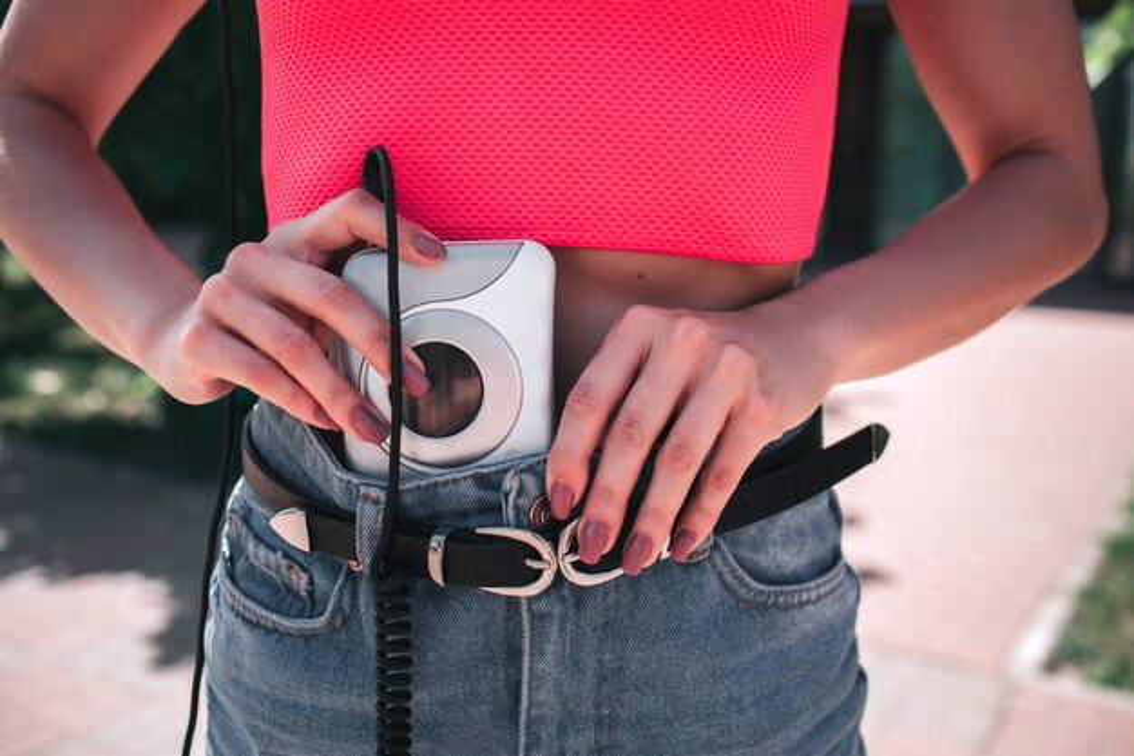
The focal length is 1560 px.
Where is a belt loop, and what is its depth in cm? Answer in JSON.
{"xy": [368, 526], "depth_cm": 75.4}
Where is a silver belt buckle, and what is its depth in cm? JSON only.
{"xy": [531, 562], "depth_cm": 73.7}
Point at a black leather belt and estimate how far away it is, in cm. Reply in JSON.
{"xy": [535, 548], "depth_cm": 73.6}
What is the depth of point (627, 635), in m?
0.77
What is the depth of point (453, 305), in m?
0.74
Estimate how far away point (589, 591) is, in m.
0.76
